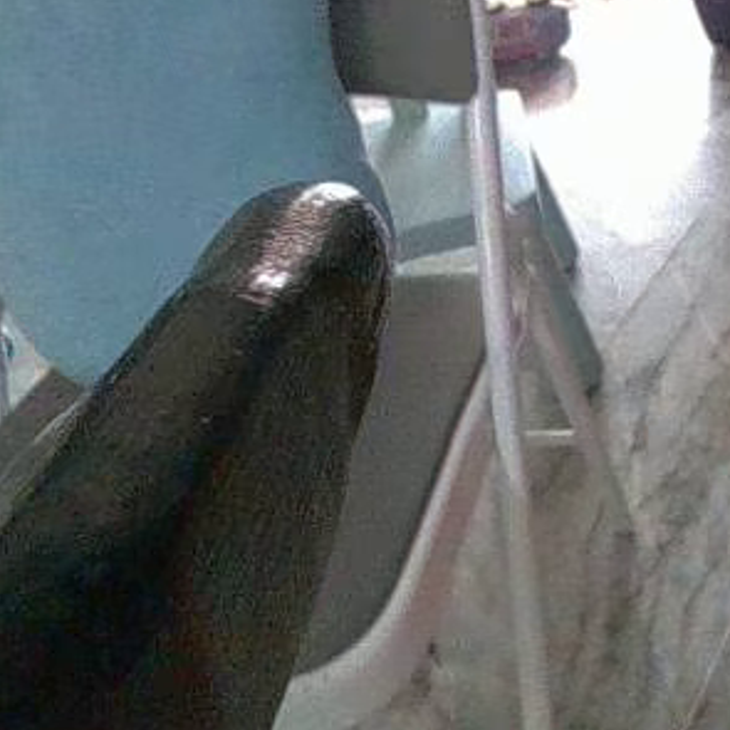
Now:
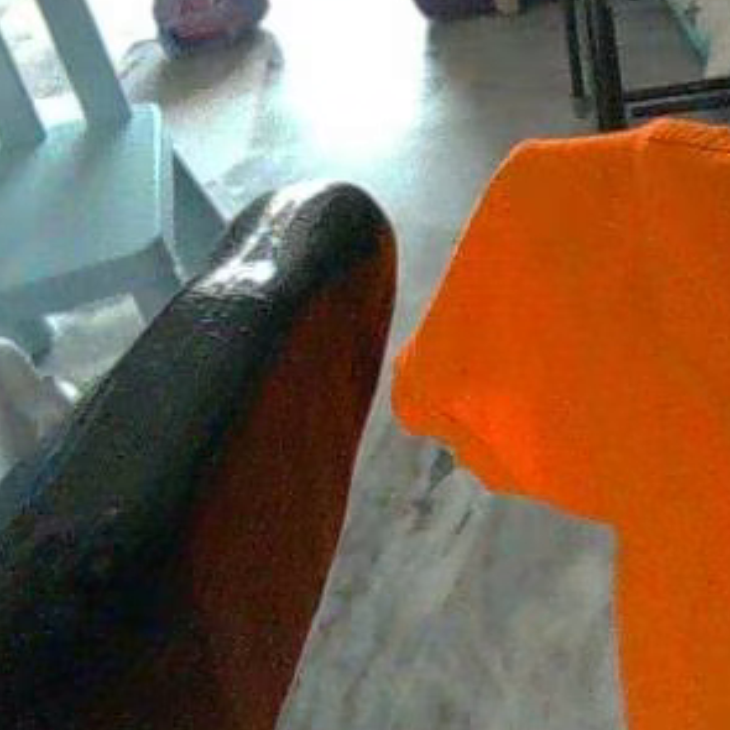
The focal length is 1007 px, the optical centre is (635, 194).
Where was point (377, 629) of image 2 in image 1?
[709, 555]
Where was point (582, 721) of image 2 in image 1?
out of view
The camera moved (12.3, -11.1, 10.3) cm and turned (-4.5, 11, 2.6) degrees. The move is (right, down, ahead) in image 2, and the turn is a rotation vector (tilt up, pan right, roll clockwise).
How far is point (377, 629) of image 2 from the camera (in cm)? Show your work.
Same point in image 1: (709, 555)
Lens distortion: small
Without the rotation = (709, 555) rotated by (4.5, -11, -2.6) degrees = (530, 469)
Disparity in y = 469 − 629 = -160 px
Pixels from centre = 469 − 194 = 275 px
Depth = (focal length × move down − pixels from centre × move ahead) / disparity = (1007 × (-11.1) − 275 × 10.3) / (-160) = (-11177.7 − 2832.5) / (-160) = -14010.2 / (-160) = 87.6 cm
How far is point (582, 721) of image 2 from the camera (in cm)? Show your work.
Same point in image 1: out of view, so can't triangulate
Depth ≈ 79.2 cm
